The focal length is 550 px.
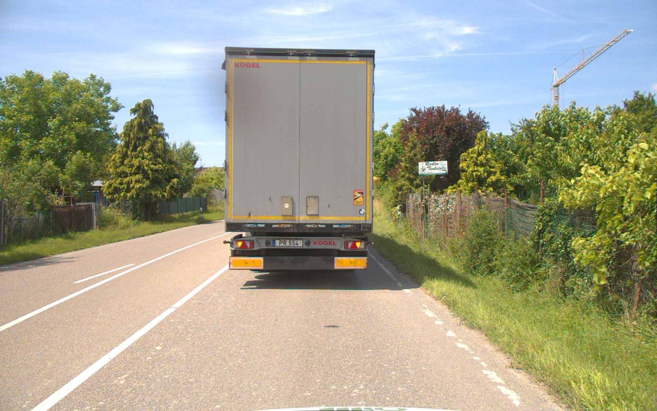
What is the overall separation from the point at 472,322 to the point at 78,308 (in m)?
5.47

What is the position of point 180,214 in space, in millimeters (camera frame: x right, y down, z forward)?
(-11953, 890, 43149)

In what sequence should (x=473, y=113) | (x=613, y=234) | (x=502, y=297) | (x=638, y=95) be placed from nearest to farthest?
(x=613, y=234)
(x=502, y=297)
(x=473, y=113)
(x=638, y=95)

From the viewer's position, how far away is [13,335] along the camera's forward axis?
6.23 meters

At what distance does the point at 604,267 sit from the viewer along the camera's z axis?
6.88 m

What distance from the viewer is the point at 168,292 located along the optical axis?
9163 mm

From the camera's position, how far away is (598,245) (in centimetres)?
704

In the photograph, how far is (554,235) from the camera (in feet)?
29.9

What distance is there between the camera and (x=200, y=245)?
18.4 meters

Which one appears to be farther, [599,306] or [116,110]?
[116,110]

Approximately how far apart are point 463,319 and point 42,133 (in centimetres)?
4879

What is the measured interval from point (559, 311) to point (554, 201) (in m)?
2.32

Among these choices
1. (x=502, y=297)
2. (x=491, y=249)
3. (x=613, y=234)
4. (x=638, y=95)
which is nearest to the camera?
(x=613, y=234)

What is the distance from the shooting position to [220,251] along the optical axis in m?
16.5

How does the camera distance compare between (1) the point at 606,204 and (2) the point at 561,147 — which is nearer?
(1) the point at 606,204

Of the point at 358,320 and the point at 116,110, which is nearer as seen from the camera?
the point at 358,320

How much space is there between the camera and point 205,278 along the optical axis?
10.9m

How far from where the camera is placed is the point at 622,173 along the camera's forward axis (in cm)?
691

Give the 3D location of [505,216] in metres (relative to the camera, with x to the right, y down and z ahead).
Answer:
(3.54, 0.28, 11.41)

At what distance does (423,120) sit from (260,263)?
27006mm

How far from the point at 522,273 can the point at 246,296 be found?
4815 millimetres

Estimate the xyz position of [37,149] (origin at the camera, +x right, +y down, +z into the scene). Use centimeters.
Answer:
(-2478, -417, 4622)

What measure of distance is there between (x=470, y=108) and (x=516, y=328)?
3149 centimetres
